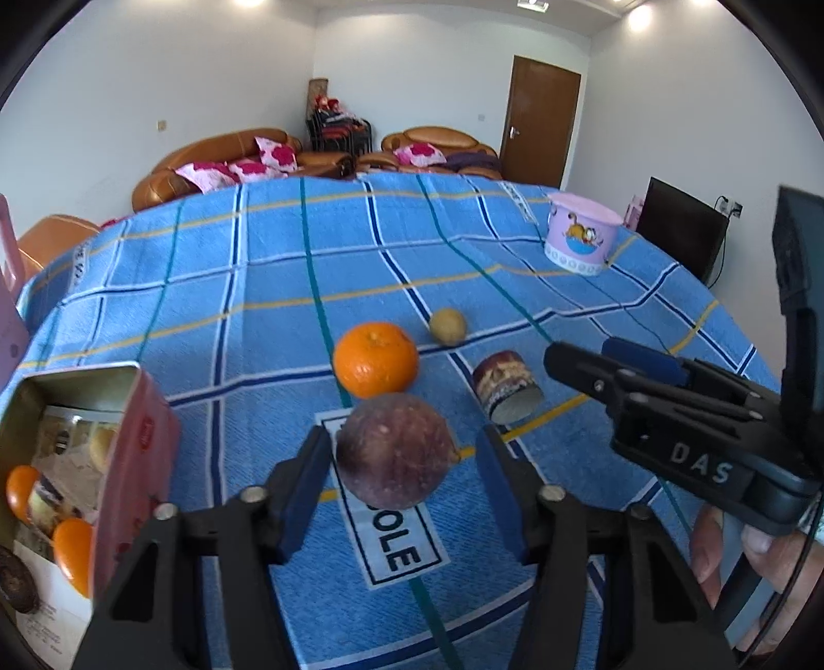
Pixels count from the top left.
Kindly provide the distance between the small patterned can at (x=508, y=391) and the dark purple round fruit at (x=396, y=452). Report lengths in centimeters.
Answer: 7.2cm
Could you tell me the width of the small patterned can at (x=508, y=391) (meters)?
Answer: 0.032m
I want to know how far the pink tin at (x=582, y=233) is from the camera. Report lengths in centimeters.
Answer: 30.5cm
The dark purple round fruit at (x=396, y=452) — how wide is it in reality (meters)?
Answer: 0.044m
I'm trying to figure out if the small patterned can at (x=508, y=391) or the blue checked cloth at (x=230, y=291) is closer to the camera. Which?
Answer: the small patterned can
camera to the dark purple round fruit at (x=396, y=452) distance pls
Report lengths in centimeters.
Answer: 10.8cm
